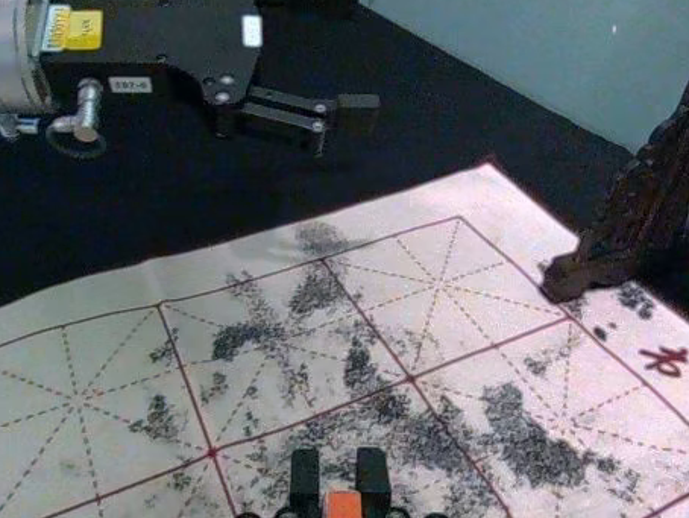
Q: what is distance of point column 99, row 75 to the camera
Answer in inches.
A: Maybe 10.1 inches.
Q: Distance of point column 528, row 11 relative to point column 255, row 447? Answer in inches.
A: That's roughly 16.5 inches.
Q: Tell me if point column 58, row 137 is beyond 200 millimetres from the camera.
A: yes
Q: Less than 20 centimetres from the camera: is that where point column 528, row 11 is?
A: no
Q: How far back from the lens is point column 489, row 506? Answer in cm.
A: 23.7 centimetres.
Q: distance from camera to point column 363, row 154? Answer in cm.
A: Estimated at 44.6 centimetres.
